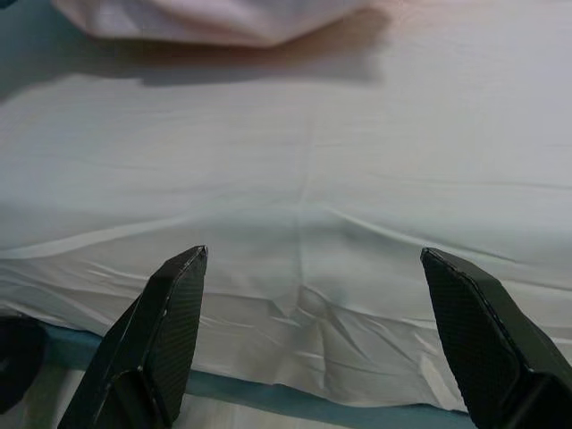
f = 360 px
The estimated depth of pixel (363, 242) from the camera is 16.8 centimetres.
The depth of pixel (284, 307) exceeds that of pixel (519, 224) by 5.6 centimetres.
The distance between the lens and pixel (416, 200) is 16.0 centimetres.
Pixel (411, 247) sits 16.0 centimetres from the camera.
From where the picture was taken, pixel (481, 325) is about 7.7 centimetres away.
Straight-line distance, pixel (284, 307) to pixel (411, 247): 8.5 centimetres.
